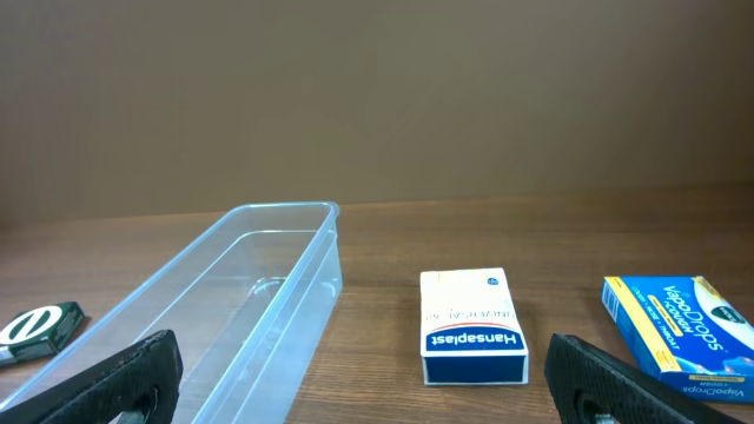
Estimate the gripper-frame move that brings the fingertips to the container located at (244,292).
152 mm to the left, 199 mm down, 290 mm forward
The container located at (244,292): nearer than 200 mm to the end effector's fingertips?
No
